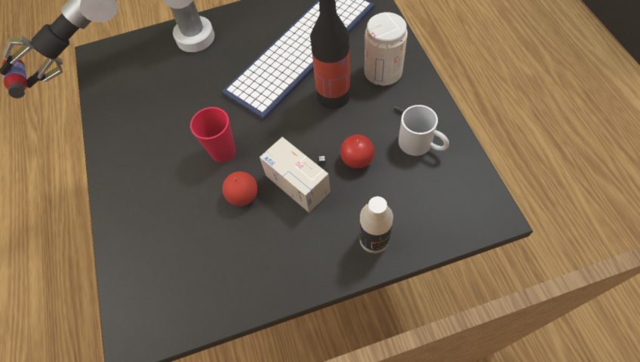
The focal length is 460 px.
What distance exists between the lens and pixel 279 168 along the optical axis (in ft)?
2.931

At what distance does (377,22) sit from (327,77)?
0.521 feet

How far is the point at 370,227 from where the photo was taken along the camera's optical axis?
784 mm

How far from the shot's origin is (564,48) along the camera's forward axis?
1.873 meters

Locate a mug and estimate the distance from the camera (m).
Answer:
[420, 124], 0.989 m

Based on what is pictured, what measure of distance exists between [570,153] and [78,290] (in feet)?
5.742

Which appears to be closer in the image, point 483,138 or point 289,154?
point 289,154

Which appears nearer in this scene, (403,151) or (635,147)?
(403,151)

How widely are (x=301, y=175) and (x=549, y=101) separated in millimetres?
1290

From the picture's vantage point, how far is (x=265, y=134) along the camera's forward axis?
1028 millimetres

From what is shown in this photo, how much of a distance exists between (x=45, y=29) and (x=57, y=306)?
937 mm

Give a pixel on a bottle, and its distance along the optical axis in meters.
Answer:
(375, 225), 0.779 meters

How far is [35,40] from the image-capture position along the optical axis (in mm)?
992

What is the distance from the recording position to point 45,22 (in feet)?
7.078

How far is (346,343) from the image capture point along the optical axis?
1.393 meters

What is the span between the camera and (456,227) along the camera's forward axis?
2.937 feet

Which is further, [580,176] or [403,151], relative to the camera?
[580,176]

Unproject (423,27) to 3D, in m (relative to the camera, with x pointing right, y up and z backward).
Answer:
(0.443, 0.656, -1.980)

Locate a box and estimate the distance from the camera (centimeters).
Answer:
(296, 174), 88.4 centimeters

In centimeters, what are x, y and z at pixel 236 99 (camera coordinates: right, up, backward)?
(-19.1, 18.6, -106.3)
